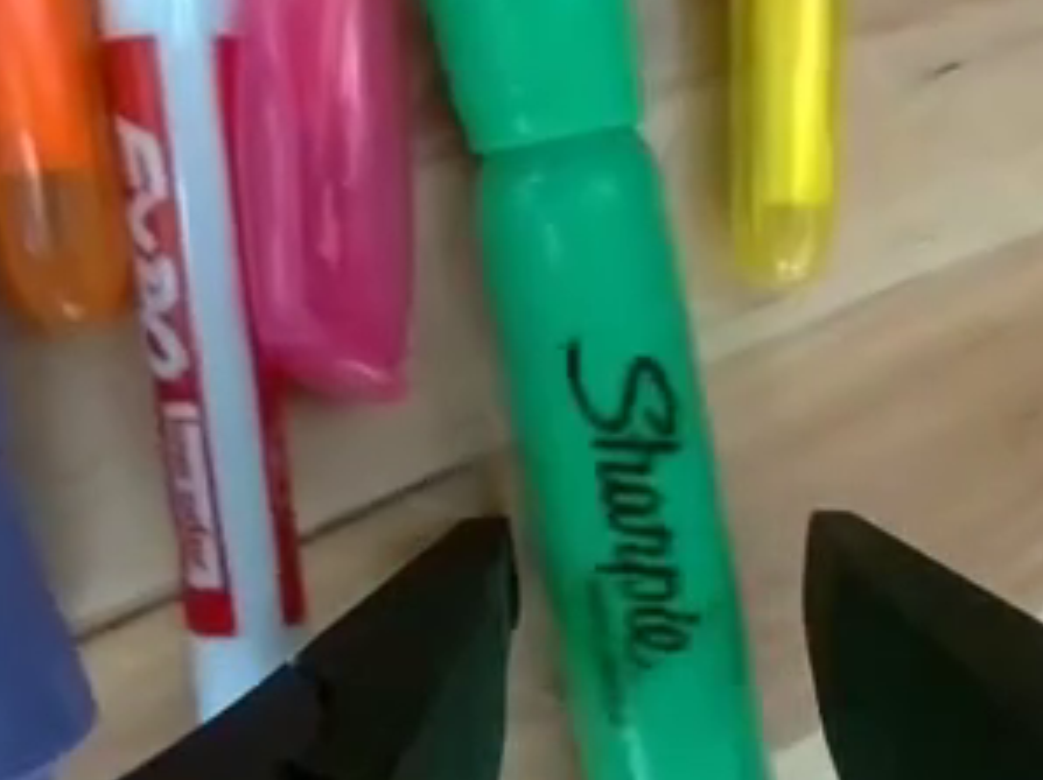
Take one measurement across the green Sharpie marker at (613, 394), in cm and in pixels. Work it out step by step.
Physical size ≈ 1.6 cm
Opposite edges: (511, 413), (697, 380)
Size in the image = sqrt((697 - 511)^2 + (413 - 380)^2) = 189 px
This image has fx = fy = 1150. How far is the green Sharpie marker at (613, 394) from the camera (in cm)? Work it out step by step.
Distance from the camera = focal length * physical size / size in the image = 1150 * 1.6 / 189 = 9.7 cm
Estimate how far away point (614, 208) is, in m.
0.093
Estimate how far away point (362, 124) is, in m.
0.092
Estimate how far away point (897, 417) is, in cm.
12.5
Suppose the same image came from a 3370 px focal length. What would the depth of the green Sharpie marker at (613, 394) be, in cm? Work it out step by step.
Distance from the camera = focal length * physical size / size in the image = 3370 * 1.6 / 189 = 28.5 cm
